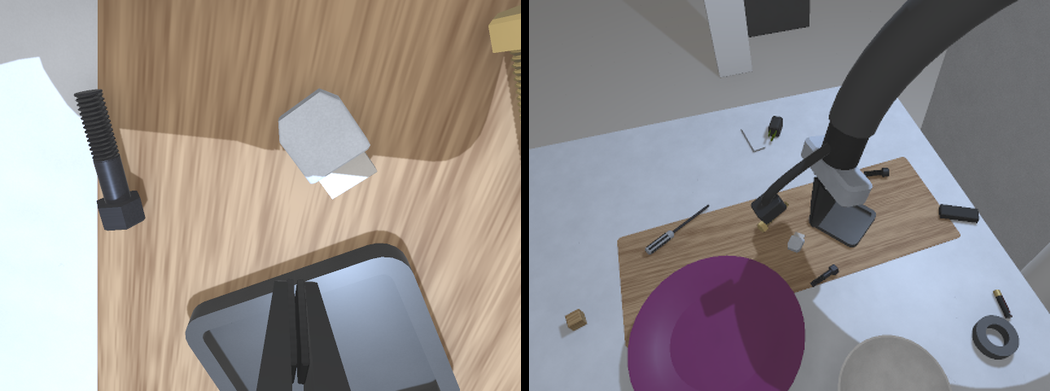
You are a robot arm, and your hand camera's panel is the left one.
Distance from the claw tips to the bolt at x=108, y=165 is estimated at 8.2 centimeters.
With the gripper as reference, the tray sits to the right.
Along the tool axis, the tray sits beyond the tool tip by 2.9 centimeters.
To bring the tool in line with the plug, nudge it right.
